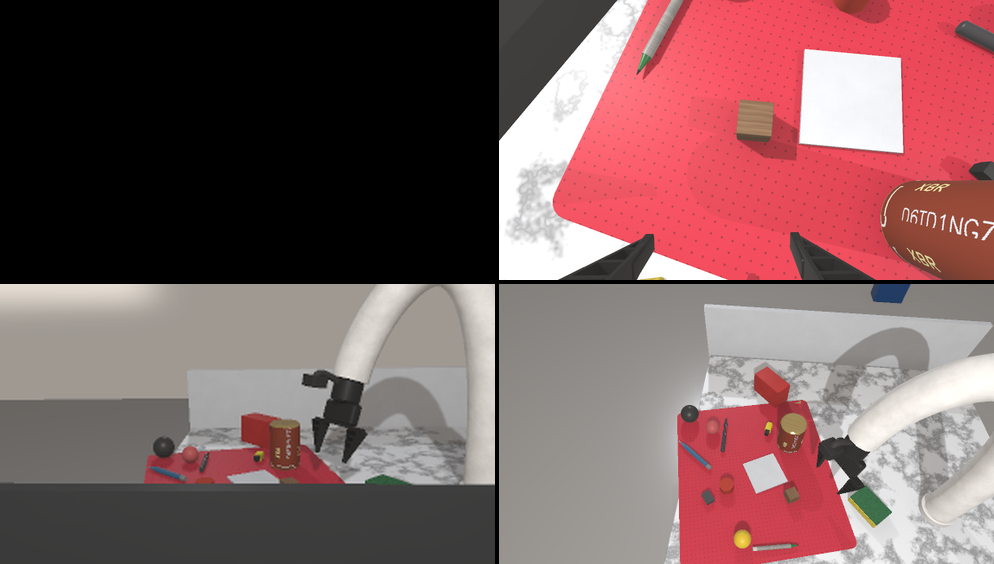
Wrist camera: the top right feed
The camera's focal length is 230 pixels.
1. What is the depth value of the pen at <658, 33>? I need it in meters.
approx. 0.230 m
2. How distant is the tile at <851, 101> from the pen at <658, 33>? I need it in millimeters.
approx. 202 mm
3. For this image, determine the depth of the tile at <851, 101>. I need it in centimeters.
approx. 22.5 cm
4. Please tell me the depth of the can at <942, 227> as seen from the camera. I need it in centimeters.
approx. 14.2 cm
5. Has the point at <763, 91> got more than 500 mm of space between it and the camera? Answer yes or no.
no
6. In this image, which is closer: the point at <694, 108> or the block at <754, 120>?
the block at <754, 120>
